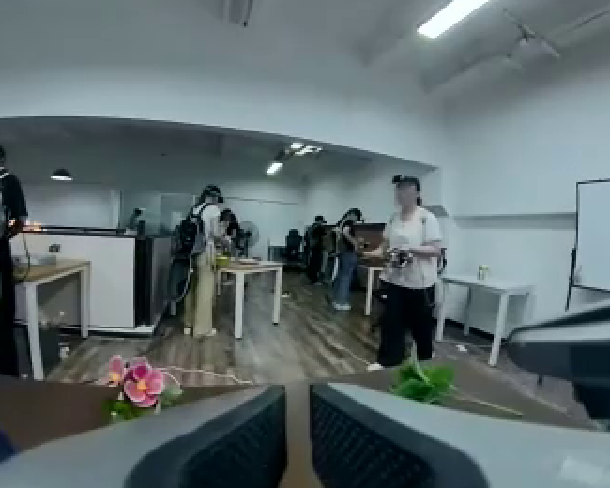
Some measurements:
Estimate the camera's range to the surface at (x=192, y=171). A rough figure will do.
Estimated at 197 inches.
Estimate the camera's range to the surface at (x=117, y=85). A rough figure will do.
Estimated at 88 inches.
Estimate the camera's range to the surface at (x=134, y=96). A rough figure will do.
Estimated at 90 inches.
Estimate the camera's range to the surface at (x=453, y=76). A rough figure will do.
Estimated at 112 inches.
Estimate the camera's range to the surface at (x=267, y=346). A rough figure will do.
Estimated at 102 inches.
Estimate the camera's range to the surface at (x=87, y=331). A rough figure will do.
Estimated at 85 inches.
